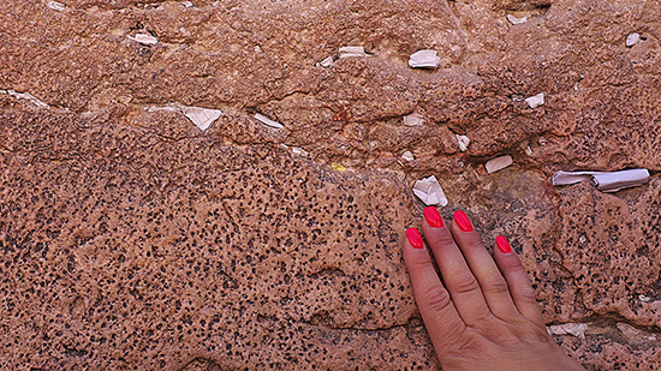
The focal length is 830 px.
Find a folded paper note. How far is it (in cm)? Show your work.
Location: (603, 178)
Endpoints: (552, 178), (647, 178)
Apparent size = 647 - 552 = 95 px
Actual size ≈ 6.5 cm
Depth = focal length * actual size / apparent size = 830 * 6.5 / 95 = 56.8 cm
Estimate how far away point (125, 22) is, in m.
0.579
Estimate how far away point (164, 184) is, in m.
0.561
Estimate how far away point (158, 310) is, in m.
0.549
